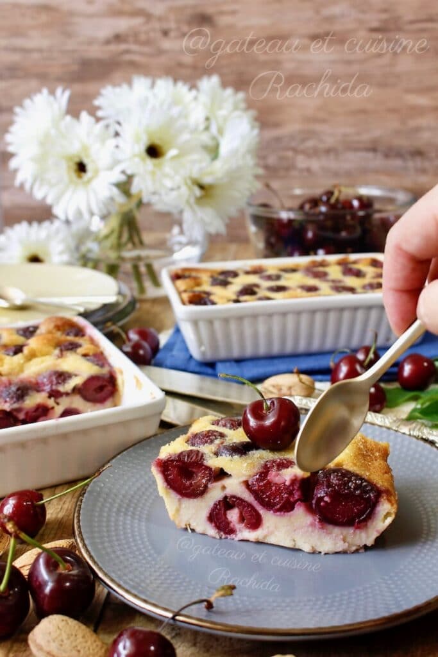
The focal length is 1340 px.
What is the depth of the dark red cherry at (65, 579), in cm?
54.0
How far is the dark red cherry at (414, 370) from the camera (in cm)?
77.0
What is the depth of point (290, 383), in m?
0.741
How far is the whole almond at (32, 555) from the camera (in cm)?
57.4
